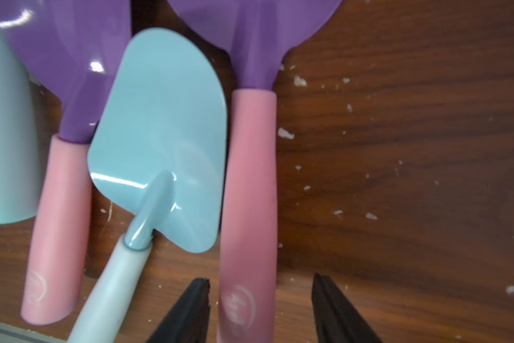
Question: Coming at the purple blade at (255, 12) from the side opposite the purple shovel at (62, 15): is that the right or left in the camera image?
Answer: Right

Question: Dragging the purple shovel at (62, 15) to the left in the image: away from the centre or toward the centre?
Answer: Away from the centre

